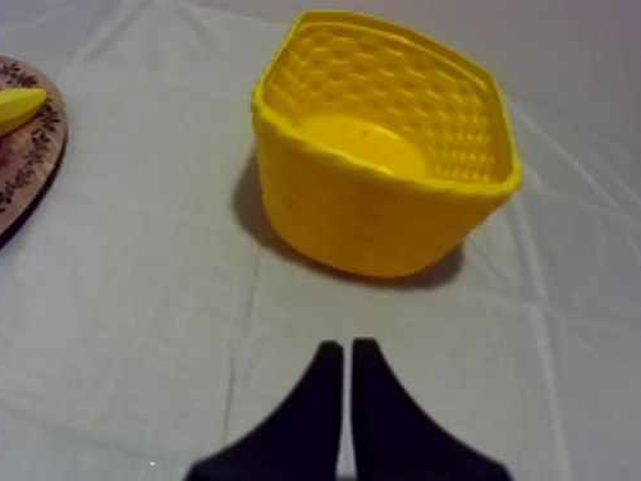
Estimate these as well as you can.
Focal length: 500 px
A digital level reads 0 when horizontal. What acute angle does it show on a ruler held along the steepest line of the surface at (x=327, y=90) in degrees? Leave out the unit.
82
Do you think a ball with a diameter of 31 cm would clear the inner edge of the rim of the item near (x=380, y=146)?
No.
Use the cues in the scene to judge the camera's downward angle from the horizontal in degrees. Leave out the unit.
46
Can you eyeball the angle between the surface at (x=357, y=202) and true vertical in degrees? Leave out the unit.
9
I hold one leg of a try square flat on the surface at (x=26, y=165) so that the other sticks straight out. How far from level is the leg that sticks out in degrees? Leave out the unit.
84
